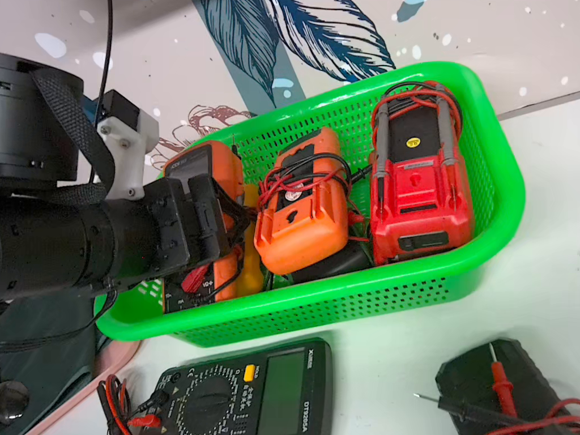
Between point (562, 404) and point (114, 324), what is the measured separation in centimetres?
34.5

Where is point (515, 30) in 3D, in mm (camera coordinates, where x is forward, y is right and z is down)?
(430, 275, -212)

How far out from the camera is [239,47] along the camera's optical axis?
1.678 feet

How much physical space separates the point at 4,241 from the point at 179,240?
103 mm

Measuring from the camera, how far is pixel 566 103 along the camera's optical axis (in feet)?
1.334

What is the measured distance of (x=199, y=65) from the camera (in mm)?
536

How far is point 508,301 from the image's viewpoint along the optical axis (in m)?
0.291

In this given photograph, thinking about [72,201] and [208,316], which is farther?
[208,316]

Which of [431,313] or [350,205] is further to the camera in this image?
[350,205]

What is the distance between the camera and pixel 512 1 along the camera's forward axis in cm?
41.5

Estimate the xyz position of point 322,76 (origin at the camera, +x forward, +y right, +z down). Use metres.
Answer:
(0.514, 0.047, -0.175)

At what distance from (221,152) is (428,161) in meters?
0.196

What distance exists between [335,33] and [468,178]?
261 mm

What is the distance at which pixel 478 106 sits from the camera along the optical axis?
31.4cm

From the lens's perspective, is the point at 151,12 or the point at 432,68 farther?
the point at 151,12

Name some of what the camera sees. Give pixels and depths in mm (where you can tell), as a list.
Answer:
- green multimeter [247,404]: 313 mm
- orange multimeter [198,166]

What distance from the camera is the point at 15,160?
0.229 meters

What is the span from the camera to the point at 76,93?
9.75 inches
